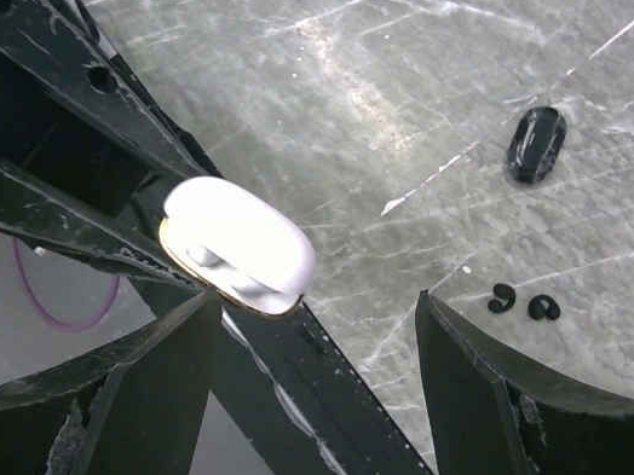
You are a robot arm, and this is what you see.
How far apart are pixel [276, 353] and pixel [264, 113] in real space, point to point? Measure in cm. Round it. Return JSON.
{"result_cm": 22}

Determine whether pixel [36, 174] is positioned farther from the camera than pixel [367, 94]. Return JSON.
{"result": false}

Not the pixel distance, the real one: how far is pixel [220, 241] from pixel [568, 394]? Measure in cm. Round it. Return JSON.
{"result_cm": 11}

